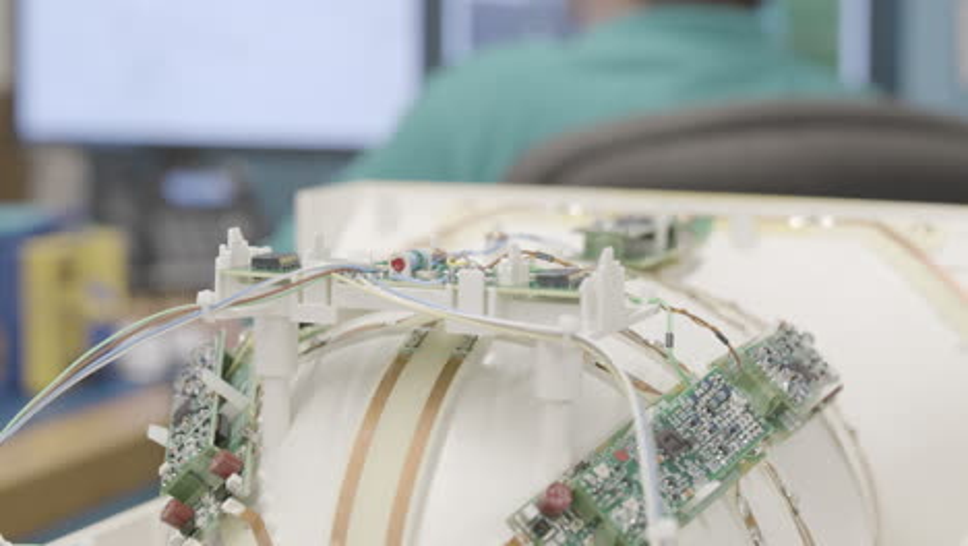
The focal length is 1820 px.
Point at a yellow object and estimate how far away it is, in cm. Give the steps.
Location: (67, 298)
Edge pixels: (27, 391), (98, 228)
Size in pixels = sqrt((98 - 27)^2 + (391 - 228)^2) = 178 px
Real size ≈ 22.0 cm
Distance from the camera = focal length * real size / size in pixels = 1820 * 22.0 / 178 = 224.9 cm
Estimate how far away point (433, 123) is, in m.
2.333
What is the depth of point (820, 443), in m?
1.289
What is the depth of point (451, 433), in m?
1.206
